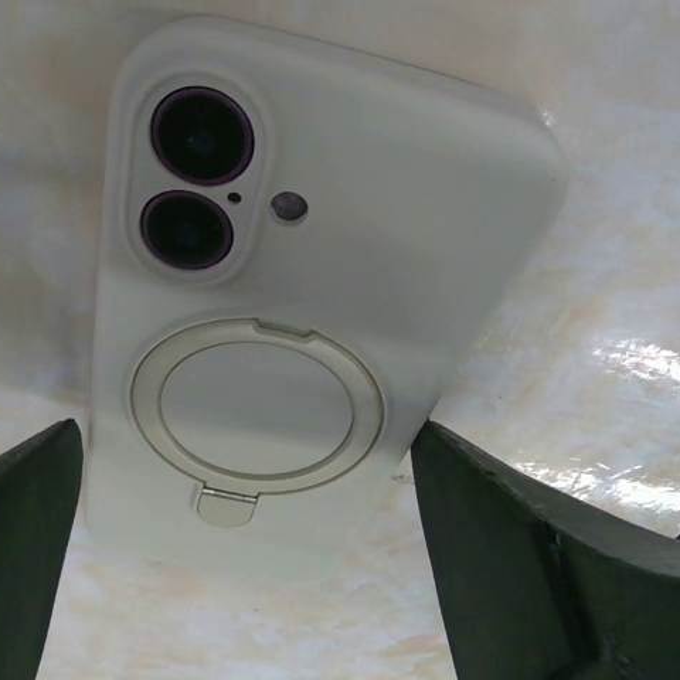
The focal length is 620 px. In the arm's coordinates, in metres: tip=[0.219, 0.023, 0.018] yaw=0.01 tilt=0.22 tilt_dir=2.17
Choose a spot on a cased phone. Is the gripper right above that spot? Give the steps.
Cased phone: at (336, 183)
Where the gripper would land: (247, 428)
Gap right in the picture ≈ 0.016 m
Gap up in the picture ≈ 0.067 m
Picture right, in the arm's axes = (cos(yaw), sin(yaw)) = (cos(0.01), sin(0.01)) = (1.000, 0.010)
Picture up, in the arm's axes = (-sin(yaw), cos(yaw)) = (-0.010, 1.000)
Move = gap right · picture right + gap up · picture up = 0.016 · (1.000, 0.010) + 0.067 · (-0.010, 1.000) = (0.015, 0.067) m
New position = tip + move = (0.219, 0.023) + (0.015, 0.067) = (0.234, 0.090) m
Distance to move = √(0.015² + 0.067²) = 0.069 m
Lined up (within 0.02 m)? 0.069 ≥ 0.02, so no
